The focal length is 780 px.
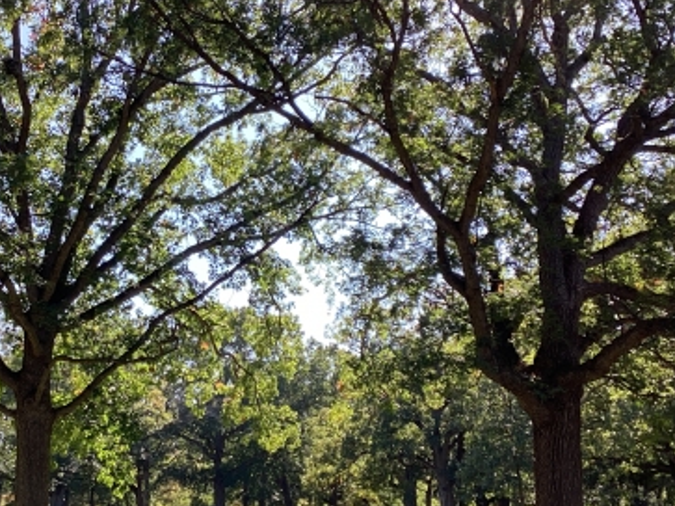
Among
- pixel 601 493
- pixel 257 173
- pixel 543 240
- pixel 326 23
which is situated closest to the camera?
pixel 326 23

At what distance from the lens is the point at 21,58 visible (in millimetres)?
14657

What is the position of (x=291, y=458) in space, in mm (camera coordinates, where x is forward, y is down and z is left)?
(53385, 14213, 3274)

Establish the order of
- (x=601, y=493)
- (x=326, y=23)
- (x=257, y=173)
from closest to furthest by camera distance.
(x=326, y=23)
(x=257, y=173)
(x=601, y=493)

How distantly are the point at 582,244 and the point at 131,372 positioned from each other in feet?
32.8

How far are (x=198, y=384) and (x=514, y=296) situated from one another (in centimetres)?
774

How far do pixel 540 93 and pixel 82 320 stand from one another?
8.85 m

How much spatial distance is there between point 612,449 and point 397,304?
64.3 ft

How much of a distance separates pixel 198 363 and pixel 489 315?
6.75 metres

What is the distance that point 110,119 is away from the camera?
47.4 ft

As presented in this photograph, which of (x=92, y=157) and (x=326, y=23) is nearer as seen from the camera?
(x=326, y=23)

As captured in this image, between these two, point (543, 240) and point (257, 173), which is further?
point (257, 173)

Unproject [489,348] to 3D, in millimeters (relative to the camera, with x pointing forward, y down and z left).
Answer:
(12731, 1530, -2384)

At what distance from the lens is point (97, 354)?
16.5 m

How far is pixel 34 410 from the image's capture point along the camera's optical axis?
46.9ft

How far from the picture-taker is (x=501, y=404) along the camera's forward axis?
37.4 m

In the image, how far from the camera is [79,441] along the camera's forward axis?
1629 centimetres

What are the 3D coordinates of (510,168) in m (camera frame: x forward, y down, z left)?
(14.57, -1.52, -3.07)

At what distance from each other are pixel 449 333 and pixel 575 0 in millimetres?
6117

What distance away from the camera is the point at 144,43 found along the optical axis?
1117 centimetres

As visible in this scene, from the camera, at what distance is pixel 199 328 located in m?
16.8

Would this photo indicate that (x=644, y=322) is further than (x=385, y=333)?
No

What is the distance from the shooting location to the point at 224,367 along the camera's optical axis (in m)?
18.3
